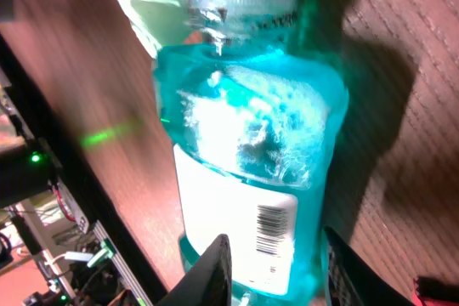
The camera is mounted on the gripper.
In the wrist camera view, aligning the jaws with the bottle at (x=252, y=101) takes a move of 0.00 metres left and 0.05 metres up.
